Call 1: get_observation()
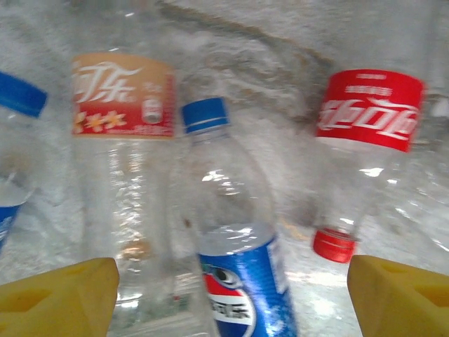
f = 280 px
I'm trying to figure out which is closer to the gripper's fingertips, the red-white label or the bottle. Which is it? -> the bottle
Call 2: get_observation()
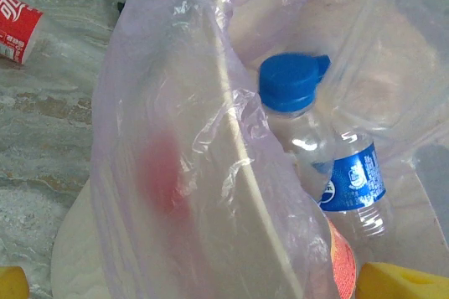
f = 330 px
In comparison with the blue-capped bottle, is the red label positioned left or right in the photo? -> left
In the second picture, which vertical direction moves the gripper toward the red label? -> up
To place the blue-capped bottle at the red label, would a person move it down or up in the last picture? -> up
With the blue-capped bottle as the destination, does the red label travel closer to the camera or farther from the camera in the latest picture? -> closer
